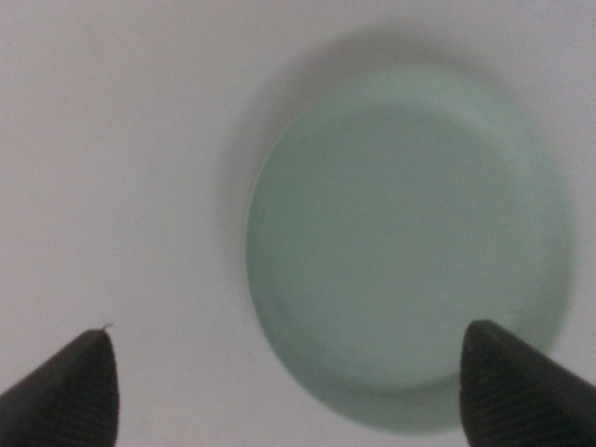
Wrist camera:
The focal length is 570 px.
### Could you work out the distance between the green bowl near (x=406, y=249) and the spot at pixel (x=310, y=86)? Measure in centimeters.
10.4 cm

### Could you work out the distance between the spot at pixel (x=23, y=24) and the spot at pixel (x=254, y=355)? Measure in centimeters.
20.2 cm

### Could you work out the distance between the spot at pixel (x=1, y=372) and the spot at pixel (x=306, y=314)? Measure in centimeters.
15.1 cm

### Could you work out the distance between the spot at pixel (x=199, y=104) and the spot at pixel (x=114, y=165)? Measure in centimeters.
5.4 cm

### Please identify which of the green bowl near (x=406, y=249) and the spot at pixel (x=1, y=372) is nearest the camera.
the spot at pixel (x=1, y=372)

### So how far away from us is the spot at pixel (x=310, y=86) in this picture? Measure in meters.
0.313 m

